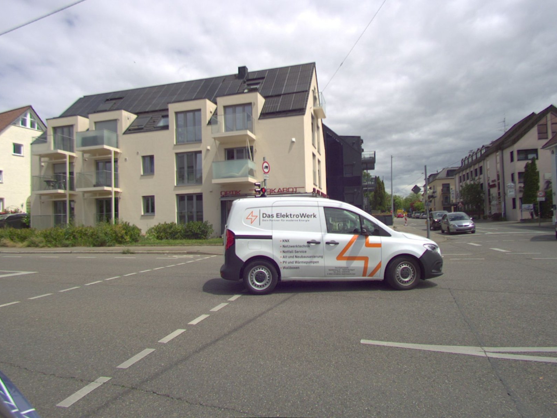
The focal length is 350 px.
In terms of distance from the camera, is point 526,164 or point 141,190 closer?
point 141,190

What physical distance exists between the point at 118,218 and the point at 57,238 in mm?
4567

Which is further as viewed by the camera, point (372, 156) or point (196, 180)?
point (372, 156)

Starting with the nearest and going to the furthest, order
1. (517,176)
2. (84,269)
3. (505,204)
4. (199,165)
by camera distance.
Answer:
(84,269), (199,165), (517,176), (505,204)

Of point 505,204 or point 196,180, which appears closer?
point 196,180

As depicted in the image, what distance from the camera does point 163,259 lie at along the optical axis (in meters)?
13.4

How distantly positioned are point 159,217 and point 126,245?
4923 mm

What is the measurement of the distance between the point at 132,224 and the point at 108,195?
2.83 m

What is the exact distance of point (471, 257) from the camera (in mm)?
10417

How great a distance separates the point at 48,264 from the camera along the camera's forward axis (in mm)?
12409

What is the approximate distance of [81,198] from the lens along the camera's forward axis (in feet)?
79.9

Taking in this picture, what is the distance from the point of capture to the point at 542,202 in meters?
38.9

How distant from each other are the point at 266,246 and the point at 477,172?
63.3 meters

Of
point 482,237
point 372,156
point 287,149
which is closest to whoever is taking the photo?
point 482,237

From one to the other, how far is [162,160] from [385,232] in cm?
2025

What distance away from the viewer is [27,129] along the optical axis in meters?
37.9

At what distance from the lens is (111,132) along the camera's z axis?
80.1ft

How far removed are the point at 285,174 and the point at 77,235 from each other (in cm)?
1268

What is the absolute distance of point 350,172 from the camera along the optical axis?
3803 cm

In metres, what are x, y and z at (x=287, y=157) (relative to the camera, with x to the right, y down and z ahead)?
(0.56, -3.09, 21.50)

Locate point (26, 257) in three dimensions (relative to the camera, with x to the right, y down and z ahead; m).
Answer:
(-11.37, 2.13, 15.58)

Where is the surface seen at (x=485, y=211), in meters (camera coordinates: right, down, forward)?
(33.44, 0.36, 56.49)

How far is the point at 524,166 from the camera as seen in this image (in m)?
44.7
